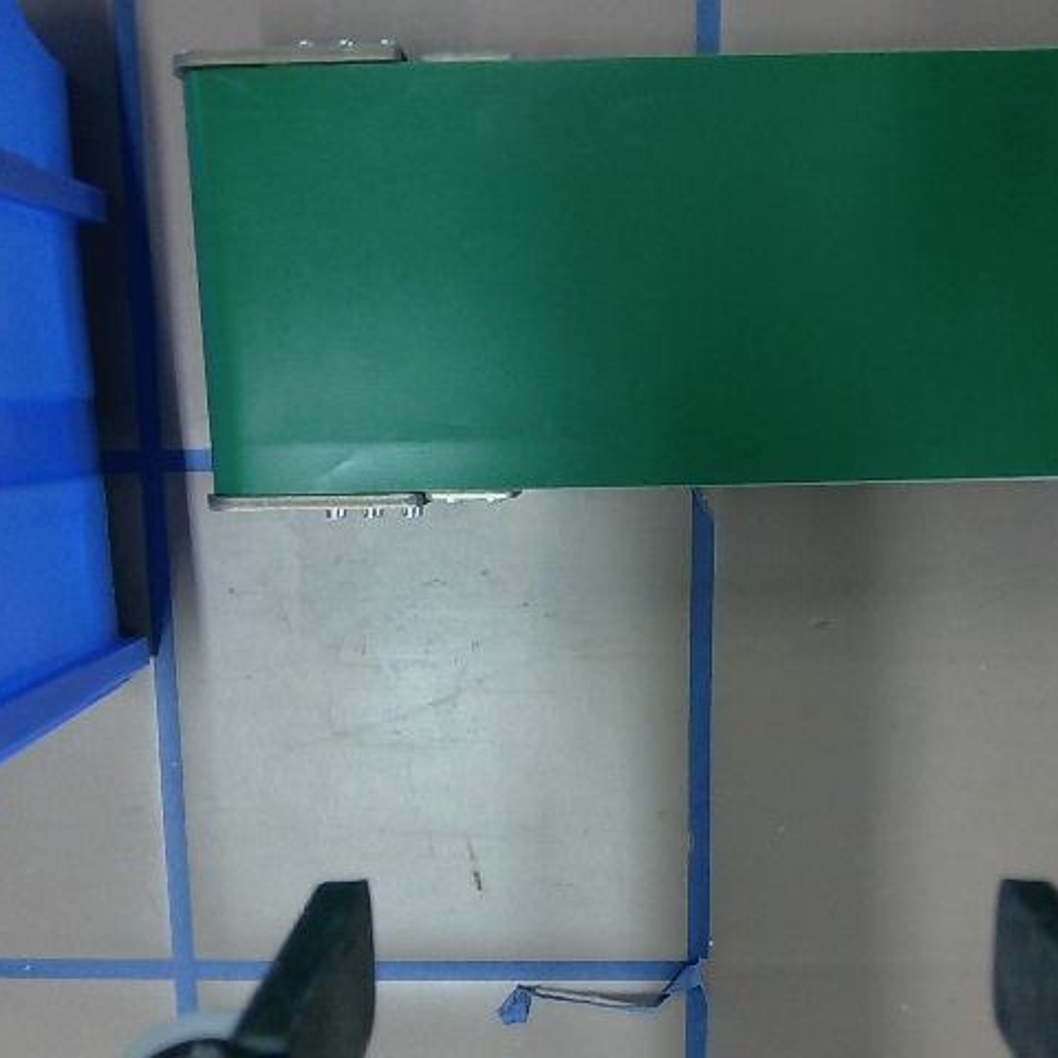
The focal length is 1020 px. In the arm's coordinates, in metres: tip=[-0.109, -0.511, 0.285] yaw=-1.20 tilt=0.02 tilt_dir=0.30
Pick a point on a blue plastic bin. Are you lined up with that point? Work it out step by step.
Blue plastic bin: pixel (14, 644)
Where the gripper would land: (647, 601)
Error right in the picture: about -0.231 m
Error up in the picture: about 0.003 m
Picture right, in the arm's axes = (cos(yaw), sin(yaw)) = (cos(-1.20), sin(-1.20)) = (0.362, -0.932)
Picture up, in the arm's axes = (-sin(yaw), cos(yaw)) = (0.932, 0.362)
Move = error right * picture right + error up * picture up = -0.231 * (0.362, -0.932) + 0.003 * (0.932, 0.362) = (-0.081, 0.216) m
Target = tip + move = (-0.109, -0.511) + (-0.081, 0.216) = (-0.190, -0.295) m
Distance to move = sqrt((-0.081)^2 + 0.216^2) = 0.231 m
Lined up (within 0.02 m)? 0.231 >= 0.02, so no
